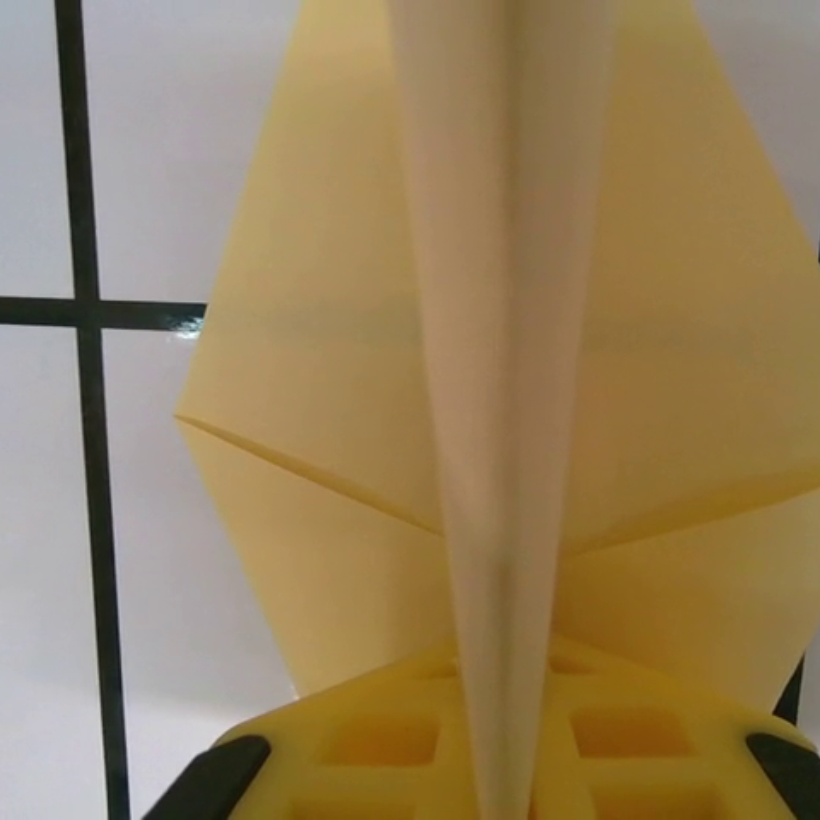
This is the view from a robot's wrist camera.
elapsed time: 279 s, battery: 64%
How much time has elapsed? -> 279 s
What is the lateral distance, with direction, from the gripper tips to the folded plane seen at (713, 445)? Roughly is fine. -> right 1 inch
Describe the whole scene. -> A folded yellow paper object that looks like a paper plane fills most of the view, with its pale folded ridge running down the middle. Yellow gripper parts with square openings and black pieces are at the bottom. Behind it is a white tiled surface with dark lines between the tiles.
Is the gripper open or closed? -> Closed on the folded paper
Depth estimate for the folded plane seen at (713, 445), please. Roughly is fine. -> 3 inches
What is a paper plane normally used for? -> It is normally thrown by hand so that it glides through the air for fun.
